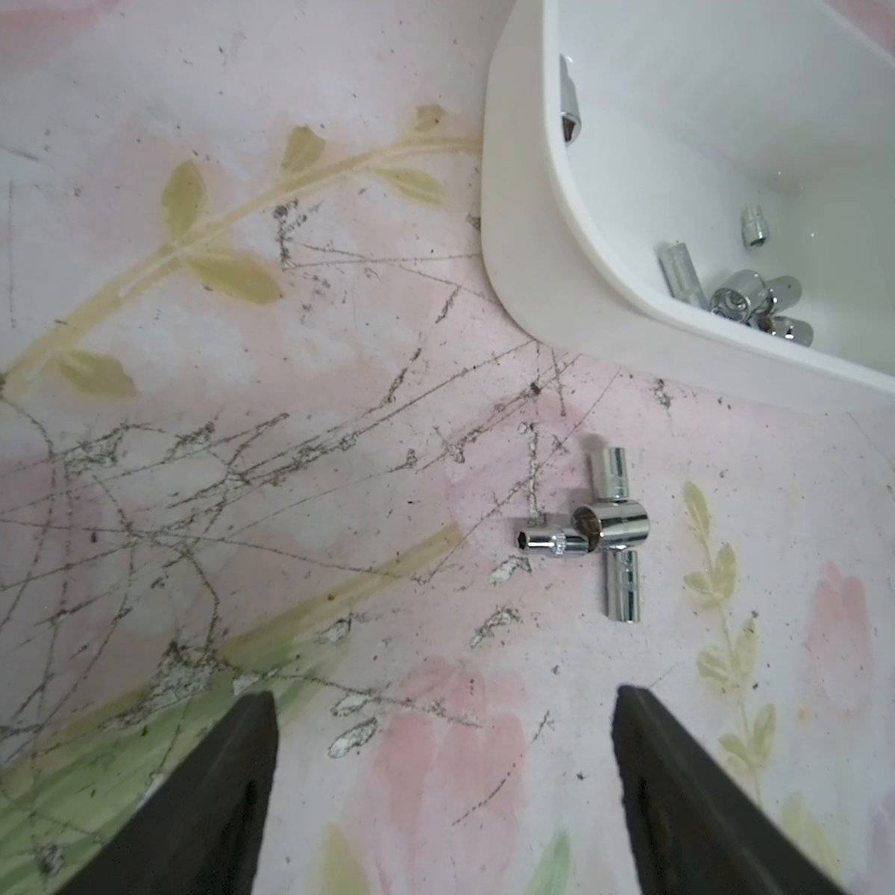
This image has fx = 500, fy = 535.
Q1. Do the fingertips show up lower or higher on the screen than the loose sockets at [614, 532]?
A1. Lower.

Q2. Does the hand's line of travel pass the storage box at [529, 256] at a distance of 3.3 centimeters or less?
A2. Nope.

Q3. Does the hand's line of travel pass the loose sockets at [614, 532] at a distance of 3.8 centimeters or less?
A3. Nope.

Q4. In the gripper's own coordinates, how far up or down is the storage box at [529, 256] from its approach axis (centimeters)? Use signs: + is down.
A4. -6.3

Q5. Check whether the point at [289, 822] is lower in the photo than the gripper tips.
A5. Yep.

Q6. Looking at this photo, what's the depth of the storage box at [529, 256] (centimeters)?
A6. 16.5

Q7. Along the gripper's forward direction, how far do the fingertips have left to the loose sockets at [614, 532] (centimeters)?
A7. 9.1

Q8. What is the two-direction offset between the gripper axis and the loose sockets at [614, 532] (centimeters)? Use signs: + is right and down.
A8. [6.3, 2.7]

